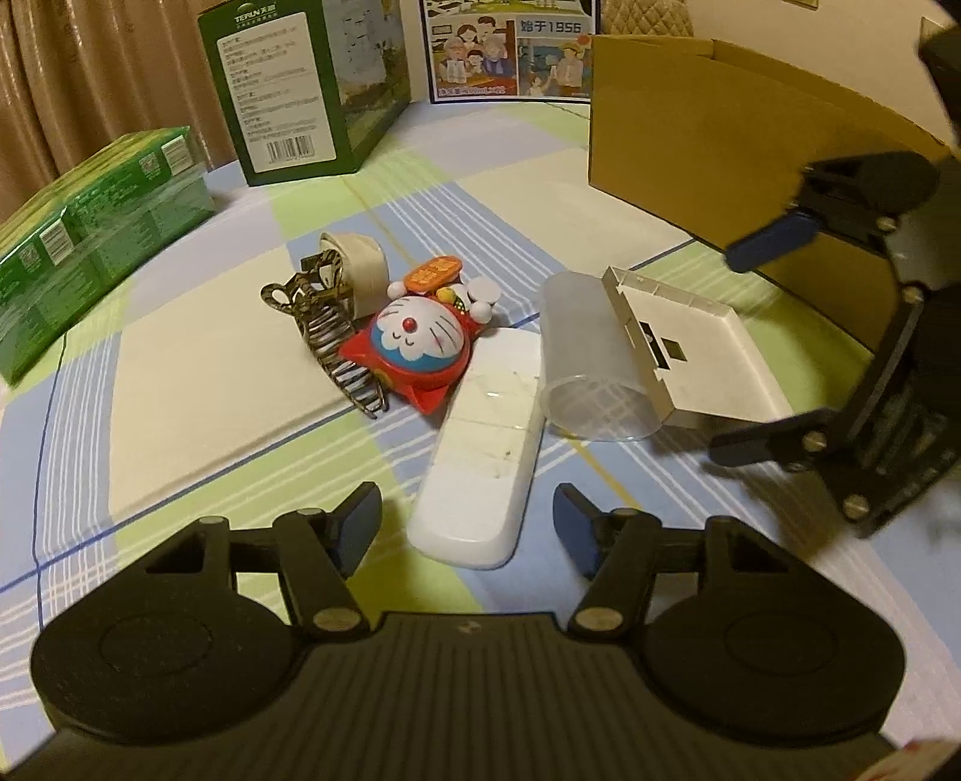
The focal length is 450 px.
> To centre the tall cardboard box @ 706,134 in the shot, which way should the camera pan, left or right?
right
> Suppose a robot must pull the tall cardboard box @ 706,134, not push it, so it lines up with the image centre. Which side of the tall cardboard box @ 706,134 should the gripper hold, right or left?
left
